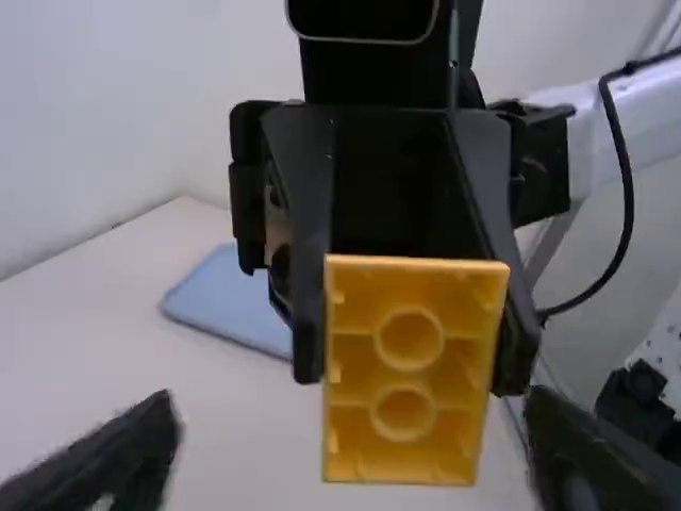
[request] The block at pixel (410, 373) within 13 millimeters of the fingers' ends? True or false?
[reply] false
